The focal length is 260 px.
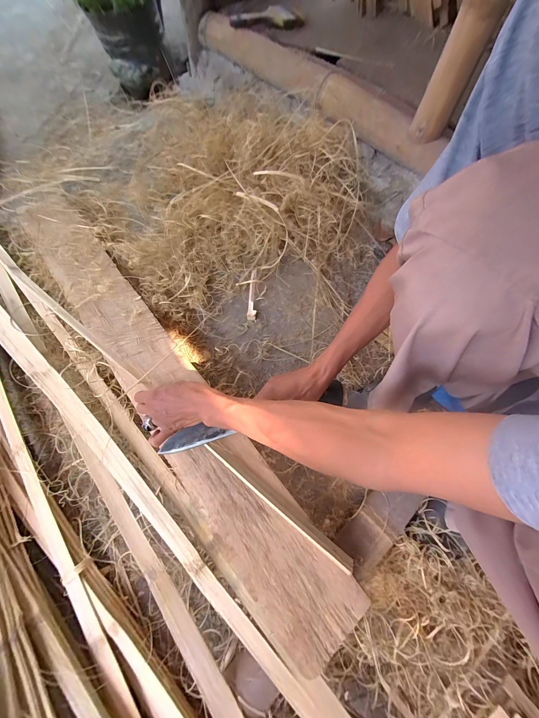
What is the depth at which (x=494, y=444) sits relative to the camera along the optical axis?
0.160 metres

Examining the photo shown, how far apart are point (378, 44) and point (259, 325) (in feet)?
2.830

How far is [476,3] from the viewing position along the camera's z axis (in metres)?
0.432

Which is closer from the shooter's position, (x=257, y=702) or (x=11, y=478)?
(x=257, y=702)

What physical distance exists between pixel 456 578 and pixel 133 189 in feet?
3.701

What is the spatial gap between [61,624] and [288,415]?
1.618 ft

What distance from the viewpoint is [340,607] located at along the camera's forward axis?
0.347 meters

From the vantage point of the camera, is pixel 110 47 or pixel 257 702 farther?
pixel 110 47

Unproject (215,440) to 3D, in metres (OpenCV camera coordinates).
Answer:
(-0.087, 0.132, 0.415)

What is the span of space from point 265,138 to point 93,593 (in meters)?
1.029

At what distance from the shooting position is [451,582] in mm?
432

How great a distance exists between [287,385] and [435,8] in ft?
3.831

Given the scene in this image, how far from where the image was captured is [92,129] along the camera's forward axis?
921mm

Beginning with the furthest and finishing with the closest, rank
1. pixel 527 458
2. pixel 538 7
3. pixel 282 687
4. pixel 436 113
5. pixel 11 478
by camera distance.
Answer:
pixel 436 113 → pixel 11 478 → pixel 282 687 → pixel 538 7 → pixel 527 458

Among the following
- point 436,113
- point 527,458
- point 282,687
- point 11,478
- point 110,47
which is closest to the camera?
point 527,458

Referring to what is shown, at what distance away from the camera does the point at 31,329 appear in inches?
20.96

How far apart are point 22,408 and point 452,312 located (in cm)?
73.9

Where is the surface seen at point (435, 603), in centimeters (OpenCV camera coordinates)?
(26.8, 39.7, 41.9)

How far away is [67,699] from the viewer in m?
0.339

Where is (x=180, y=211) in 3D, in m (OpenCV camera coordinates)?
(-0.220, -0.362, 0.645)

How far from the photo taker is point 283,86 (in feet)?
2.216

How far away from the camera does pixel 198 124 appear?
0.733 metres
